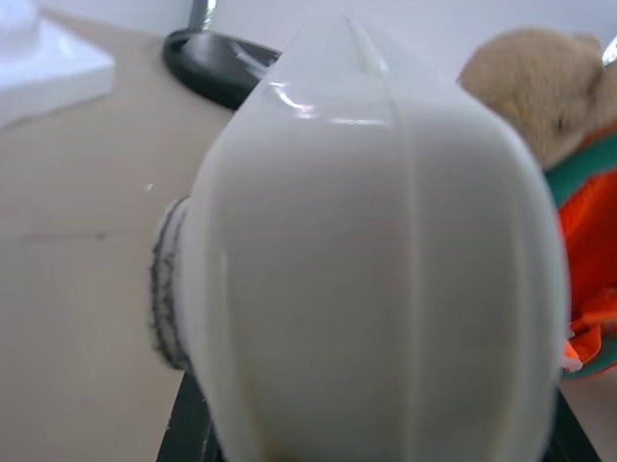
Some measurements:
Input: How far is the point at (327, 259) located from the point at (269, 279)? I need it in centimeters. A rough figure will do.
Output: 1 cm
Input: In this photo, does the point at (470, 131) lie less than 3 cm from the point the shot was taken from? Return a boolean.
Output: False
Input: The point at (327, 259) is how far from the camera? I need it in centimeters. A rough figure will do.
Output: 6 cm
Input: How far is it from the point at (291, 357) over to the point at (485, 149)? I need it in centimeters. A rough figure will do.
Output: 5 cm
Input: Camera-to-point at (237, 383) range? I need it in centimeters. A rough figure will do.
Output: 6 cm
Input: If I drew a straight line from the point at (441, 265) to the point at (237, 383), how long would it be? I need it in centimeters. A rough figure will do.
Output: 4 cm
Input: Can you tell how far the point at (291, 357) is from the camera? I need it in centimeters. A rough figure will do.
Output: 6 cm
